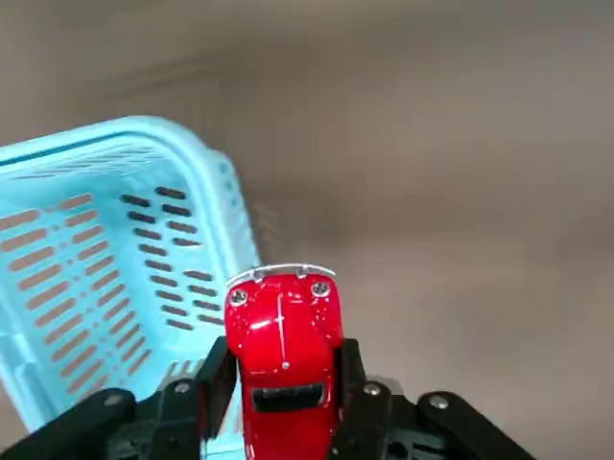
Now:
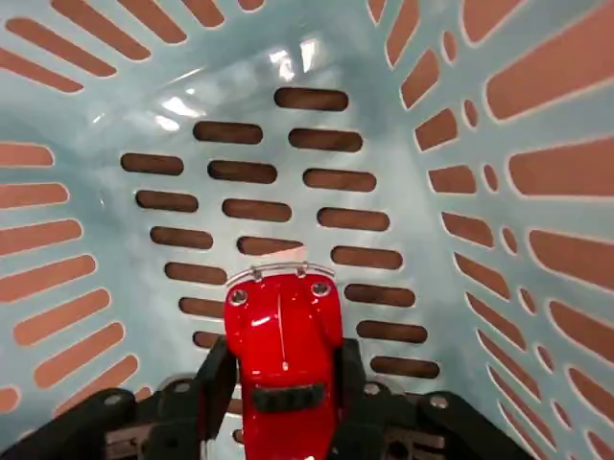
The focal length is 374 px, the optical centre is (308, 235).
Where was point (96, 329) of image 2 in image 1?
[109, 271]
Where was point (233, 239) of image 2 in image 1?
[171, 237]
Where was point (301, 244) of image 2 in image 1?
[200, 244]
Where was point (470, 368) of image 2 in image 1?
hidden
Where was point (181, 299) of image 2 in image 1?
[146, 260]
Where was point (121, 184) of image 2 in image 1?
[121, 207]
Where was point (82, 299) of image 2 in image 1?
[104, 259]
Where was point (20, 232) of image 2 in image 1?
[83, 233]
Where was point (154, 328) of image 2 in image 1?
[133, 272]
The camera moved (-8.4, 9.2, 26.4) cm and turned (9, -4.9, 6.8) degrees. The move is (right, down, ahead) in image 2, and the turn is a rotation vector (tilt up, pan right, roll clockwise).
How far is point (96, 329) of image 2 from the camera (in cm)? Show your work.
Match in image 1: (109, 271)
Lens distortion: small
With the camera's turn undone = (109, 271) rotated by (-9, 4.9, -6.8) degrees = (152, 350)
Parallax in x = 152 − 96 = 56 px
Pixels from centre = 152 − 308 = -156 px
Depth = (focal length × move right − pixels from centre × move ahead) / parallax = (374 × (-8.4) − (-156) × 26.4) / 56 = (-3141.6 − (-4118.4)) / 56 = 976.8 / 56 = 17.4 cm
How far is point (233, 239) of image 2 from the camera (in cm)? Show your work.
Match in image 1: (171, 237)
Lens distortion: small
With the camera's turn undone = (171, 237) rotated by (-9, 4.9, -6.8) degrees = (209, 310)
Parallax in y = 310 − 239 = 71 px
Pixels from centre = 310 − 235 = 75 px
Depth = (focal length × move down − pixels from centre × move ahead) / parallax = (374 × 9.2 − 75 × 26.4) / 71 = (3440.8 − 1980) / 71 = 1460.8 / 71 = 20.6 cm
